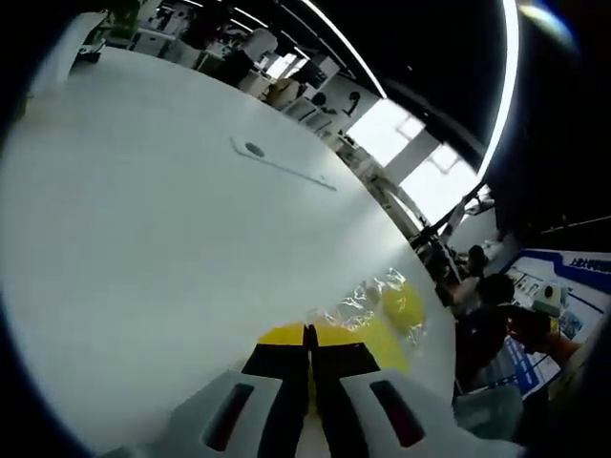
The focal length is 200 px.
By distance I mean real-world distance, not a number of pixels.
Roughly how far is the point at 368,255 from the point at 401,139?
5273mm

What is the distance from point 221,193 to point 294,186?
0.163m

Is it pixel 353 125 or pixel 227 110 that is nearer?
pixel 227 110

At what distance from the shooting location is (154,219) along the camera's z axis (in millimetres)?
119

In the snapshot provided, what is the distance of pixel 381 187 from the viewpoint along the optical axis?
448.2 centimetres

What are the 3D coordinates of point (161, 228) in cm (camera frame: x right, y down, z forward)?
(-10.9, -0.1, 12.0)

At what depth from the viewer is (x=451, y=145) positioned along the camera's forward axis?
3750 mm

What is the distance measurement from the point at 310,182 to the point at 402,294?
280 millimetres

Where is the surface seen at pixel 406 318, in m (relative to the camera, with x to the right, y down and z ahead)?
(0.140, 0.128, 0.248)

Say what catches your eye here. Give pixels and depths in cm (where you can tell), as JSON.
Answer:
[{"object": "round yellow block", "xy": [402, 303], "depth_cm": 24.9}, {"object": "square yellow block", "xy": [368, 337]}]

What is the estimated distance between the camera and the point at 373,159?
15.115 feet

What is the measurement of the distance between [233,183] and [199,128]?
0.436 ft

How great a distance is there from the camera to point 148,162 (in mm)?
142

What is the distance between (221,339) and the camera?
0.339 feet

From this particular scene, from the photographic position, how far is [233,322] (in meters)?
0.117

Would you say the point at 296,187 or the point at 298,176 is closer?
the point at 296,187

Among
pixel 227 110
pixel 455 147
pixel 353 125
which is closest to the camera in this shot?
pixel 227 110

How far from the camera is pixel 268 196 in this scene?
26.0 centimetres
